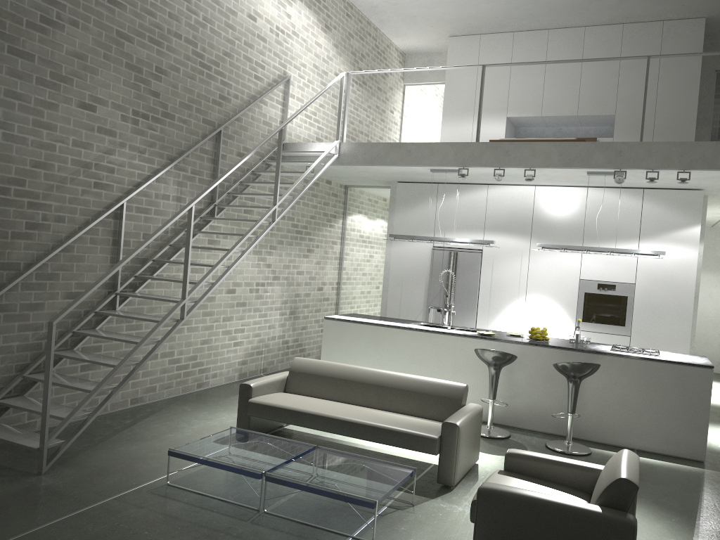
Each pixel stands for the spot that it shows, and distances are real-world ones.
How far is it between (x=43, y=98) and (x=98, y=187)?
93 centimetres

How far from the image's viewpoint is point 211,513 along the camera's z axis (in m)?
4.13

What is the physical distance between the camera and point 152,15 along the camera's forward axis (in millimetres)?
6399

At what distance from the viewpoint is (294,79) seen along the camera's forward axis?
8987 mm

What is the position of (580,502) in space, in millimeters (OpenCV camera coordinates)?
(1196, 1261, 3383)

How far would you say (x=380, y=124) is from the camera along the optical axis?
11917mm

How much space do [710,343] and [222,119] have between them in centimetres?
1089

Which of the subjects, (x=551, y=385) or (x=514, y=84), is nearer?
(x=551, y=385)

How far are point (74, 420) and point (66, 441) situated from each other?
4.02 ft

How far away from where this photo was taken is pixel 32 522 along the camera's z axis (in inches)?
150

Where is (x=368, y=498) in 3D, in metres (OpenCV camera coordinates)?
(0.05, 1.43, 3.92)

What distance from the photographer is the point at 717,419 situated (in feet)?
27.4

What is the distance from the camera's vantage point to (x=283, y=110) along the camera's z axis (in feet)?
28.8

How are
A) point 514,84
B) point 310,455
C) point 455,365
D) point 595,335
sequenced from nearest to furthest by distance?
point 310,455 < point 455,365 < point 595,335 < point 514,84

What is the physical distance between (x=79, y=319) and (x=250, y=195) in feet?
8.49

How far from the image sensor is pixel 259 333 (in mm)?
8679

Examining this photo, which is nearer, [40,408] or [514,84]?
[40,408]

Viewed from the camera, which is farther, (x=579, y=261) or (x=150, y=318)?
(x=579, y=261)

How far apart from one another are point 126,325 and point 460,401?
3.47 m

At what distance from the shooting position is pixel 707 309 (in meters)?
12.9

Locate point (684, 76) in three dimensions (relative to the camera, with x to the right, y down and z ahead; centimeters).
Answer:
(518, -308, 996)

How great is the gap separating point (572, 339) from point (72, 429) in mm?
5407

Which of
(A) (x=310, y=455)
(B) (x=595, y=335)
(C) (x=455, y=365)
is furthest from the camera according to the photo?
(B) (x=595, y=335)
